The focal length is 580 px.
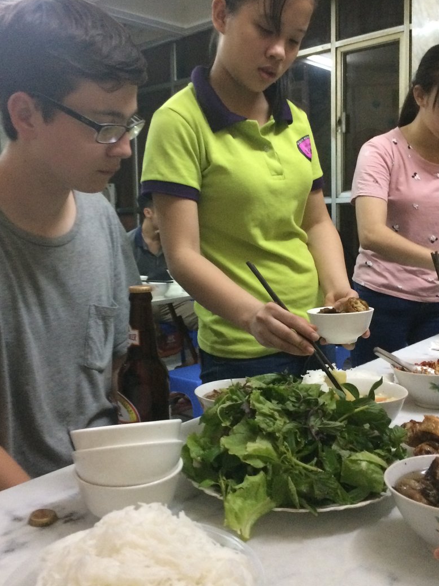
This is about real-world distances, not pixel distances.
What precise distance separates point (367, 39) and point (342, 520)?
171 inches

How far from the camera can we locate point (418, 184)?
2.00 metres

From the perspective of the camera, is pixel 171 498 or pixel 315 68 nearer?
pixel 171 498

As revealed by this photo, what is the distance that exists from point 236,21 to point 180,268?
1.93 ft

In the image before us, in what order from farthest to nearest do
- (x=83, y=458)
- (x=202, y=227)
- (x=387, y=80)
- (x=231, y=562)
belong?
(x=387, y=80), (x=202, y=227), (x=83, y=458), (x=231, y=562)

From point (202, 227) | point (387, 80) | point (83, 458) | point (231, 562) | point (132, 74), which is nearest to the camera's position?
point (231, 562)

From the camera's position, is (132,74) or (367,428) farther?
(132,74)

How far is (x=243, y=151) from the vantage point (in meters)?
1.39

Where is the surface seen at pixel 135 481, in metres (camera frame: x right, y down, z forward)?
(-0.10, 0.23, 0.73)

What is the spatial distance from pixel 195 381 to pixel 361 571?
7.15 ft

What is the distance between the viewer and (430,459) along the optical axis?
0.78m

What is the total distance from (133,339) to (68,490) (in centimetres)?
29

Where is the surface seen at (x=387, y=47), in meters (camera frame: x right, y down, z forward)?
(1.29, -1.88, 4.36)

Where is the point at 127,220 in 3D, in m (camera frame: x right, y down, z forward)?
(-1.10, -0.88, 6.94)

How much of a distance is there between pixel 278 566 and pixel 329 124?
4473 mm

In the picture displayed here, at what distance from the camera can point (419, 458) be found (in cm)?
78

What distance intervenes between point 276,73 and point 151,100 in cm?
534

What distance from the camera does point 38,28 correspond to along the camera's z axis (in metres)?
1.10

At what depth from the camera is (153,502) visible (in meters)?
0.73

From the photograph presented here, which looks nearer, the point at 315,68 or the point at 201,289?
the point at 201,289

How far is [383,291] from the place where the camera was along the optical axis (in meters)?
2.07

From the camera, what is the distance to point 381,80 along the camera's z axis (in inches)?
173

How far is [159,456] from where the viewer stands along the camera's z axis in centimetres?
74
